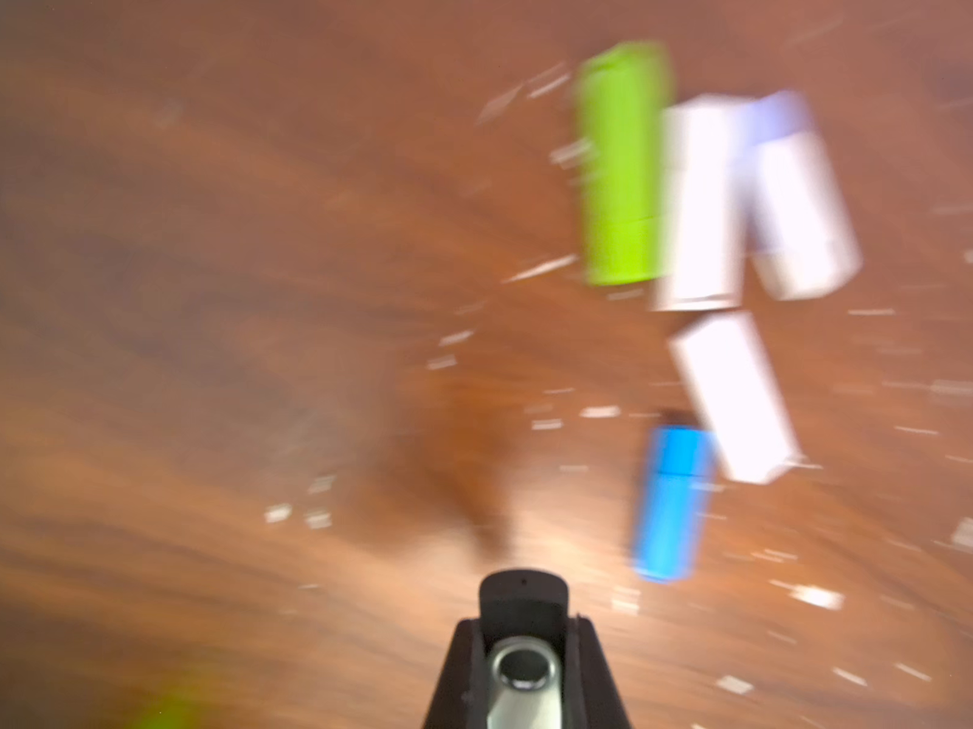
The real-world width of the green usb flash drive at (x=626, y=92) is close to 2 centimetres.
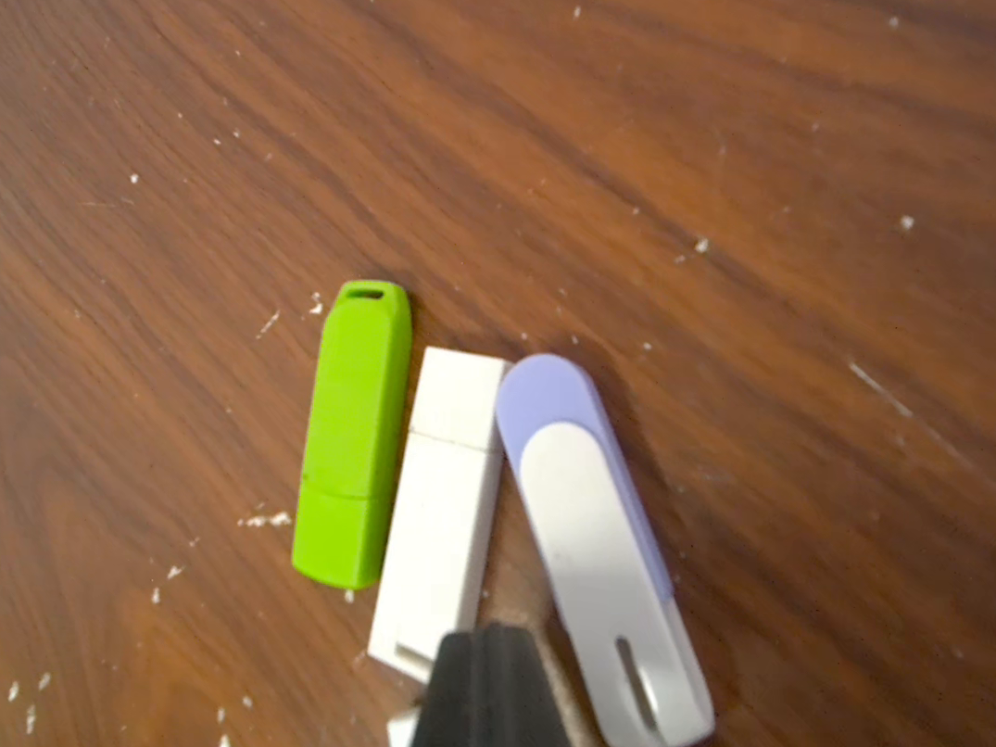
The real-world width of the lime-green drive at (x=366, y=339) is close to 2 centimetres.
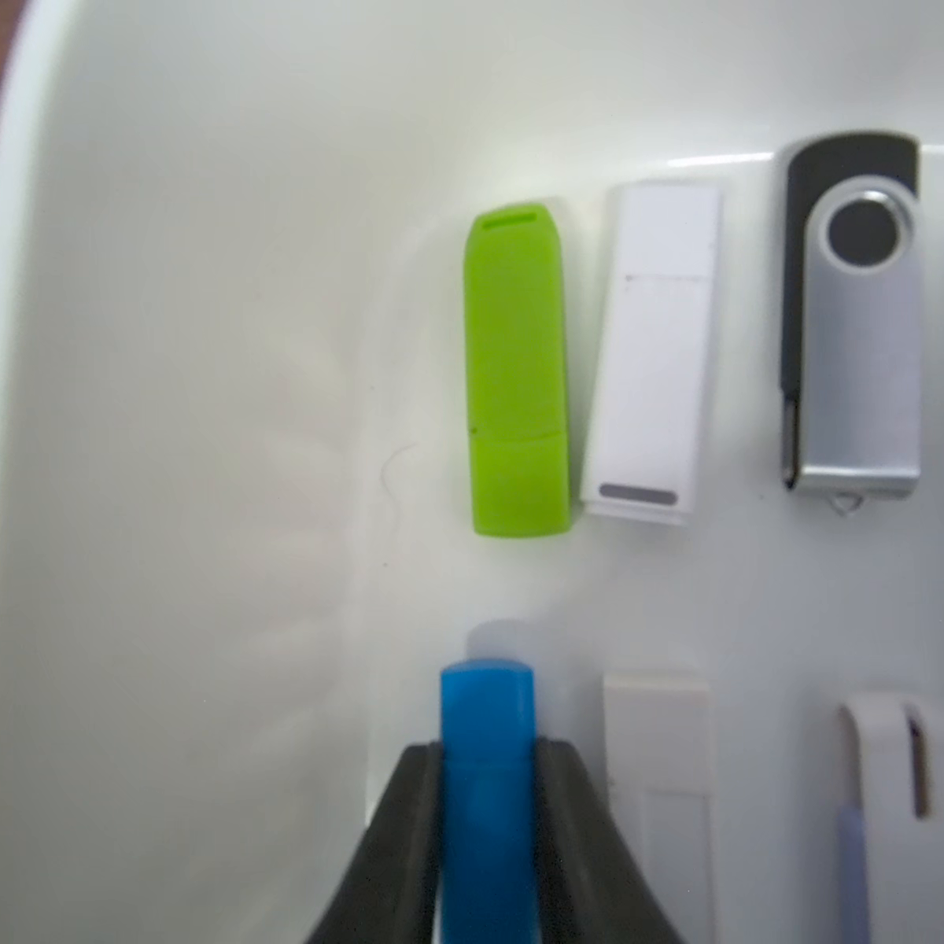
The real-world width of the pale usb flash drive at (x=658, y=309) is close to 2 centimetres.
